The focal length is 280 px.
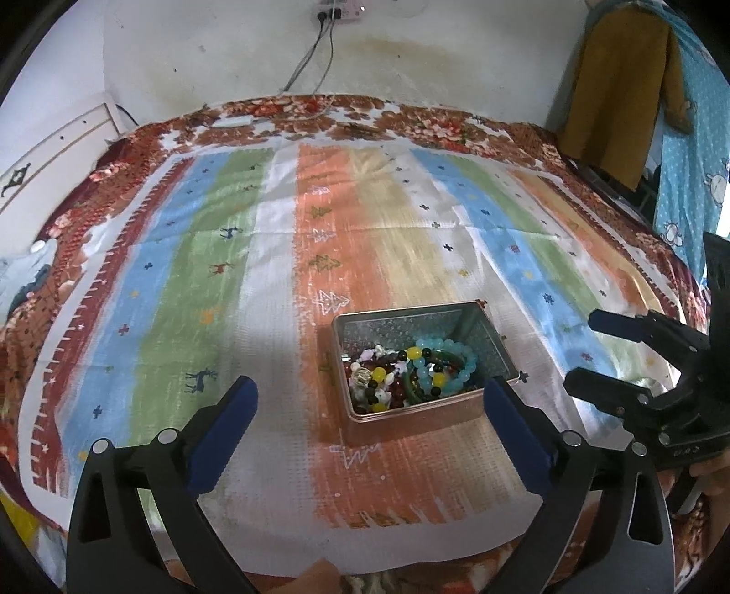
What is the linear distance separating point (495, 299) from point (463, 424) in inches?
7.33

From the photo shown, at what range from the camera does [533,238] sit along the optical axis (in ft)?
1.632

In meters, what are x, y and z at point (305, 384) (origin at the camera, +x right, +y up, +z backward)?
(-0.060, -0.077, -0.248)

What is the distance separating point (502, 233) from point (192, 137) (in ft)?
3.084

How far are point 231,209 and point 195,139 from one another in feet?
1.744

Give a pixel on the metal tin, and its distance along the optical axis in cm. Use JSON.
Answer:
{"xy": [413, 366], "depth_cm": 27.3}

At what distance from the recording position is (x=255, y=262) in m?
0.350

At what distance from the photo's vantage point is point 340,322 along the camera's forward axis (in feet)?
0.766

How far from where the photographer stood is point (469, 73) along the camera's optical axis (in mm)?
840

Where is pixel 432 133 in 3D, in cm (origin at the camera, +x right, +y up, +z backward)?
(21.9, 58.8, -84.0)

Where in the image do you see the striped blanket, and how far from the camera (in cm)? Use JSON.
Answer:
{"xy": [273, 255], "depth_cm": 36.3}

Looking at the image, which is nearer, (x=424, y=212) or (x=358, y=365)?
(x=358, y=365)

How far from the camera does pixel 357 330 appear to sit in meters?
0.248

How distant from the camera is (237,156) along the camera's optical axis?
1.941ft

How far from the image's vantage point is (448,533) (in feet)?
0.504

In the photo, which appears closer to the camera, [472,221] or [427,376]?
[427,376]

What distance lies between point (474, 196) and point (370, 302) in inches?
16.07

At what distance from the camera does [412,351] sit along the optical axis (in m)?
0.262

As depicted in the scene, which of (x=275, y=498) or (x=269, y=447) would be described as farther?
(x=269, y=447)
